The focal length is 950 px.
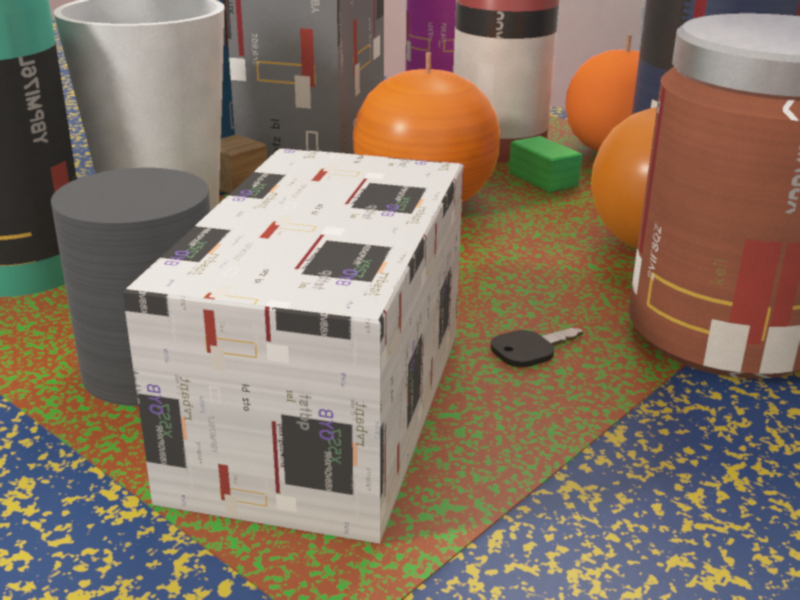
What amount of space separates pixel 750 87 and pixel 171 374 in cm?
20.9

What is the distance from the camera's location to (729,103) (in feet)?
1.049

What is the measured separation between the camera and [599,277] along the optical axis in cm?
44.0

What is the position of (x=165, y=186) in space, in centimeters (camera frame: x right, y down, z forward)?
(-8.4, -4.1, 33.9)

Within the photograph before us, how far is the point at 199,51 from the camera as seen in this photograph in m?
0.419

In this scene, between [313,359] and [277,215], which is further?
[277,215]

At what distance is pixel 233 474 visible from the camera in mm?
280

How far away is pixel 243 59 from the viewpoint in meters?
0.534

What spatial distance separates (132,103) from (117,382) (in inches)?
5.56

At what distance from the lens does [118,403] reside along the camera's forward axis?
34.2 cm

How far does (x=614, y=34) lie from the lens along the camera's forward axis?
3.551 m

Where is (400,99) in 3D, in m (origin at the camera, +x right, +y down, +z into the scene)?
(0.000, -0.100, 0.471)

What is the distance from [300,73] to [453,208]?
222mm

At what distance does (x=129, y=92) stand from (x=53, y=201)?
0.346 feet

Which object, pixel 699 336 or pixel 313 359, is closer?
pixel 313 359

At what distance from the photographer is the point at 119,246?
0.313 metres

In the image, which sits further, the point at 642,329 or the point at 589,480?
the point at 642,329
